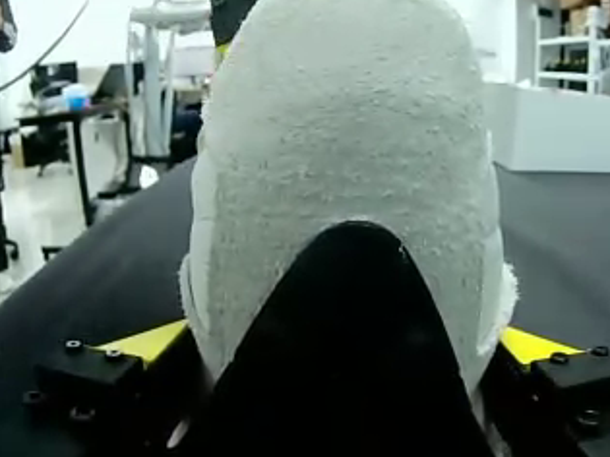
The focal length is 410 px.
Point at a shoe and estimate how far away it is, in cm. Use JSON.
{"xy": [347, 113], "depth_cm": 6.9}
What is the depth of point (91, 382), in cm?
6.1
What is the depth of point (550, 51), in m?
4.45
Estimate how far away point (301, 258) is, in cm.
6.7
